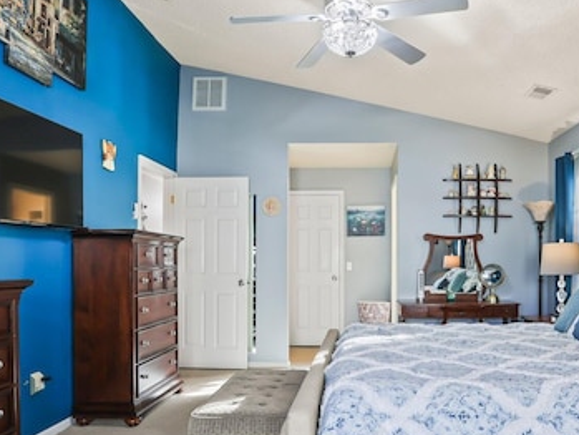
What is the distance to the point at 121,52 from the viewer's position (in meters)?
4.45

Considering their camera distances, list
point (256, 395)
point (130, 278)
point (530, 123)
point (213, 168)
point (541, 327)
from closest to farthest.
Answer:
point (256, 395), point (541, 327), point (130, 278), point (530, 123), point (213, 168)

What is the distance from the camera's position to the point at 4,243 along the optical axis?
306 centimetres

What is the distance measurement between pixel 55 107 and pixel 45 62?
282 millimetres

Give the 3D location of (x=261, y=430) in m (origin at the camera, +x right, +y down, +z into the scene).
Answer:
(-0.12, 0.96, 2.14)

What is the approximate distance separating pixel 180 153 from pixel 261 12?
2113mm

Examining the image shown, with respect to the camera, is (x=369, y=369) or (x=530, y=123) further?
(x=530, y=123)

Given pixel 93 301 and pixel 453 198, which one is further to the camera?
pixel 453 198

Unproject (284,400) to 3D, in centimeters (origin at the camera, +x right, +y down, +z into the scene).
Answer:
(-2, 91, 235)

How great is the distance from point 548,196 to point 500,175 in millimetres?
585

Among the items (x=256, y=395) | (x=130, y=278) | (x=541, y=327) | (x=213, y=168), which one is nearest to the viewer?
(x=256, y=395)

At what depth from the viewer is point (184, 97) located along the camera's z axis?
5.66 meters

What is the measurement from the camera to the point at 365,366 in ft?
6.62

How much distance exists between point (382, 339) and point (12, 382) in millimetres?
1797

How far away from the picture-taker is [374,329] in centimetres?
304

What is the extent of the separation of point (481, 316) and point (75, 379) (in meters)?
3.49

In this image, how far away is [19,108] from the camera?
118 inches

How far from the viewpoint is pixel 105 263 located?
366 centimetres

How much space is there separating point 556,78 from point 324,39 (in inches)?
81.6

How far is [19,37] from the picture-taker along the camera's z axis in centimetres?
320

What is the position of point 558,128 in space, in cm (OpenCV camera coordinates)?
(269, -89, 461)

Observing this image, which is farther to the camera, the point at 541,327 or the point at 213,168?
the point at 213,168

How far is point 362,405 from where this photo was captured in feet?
5.45
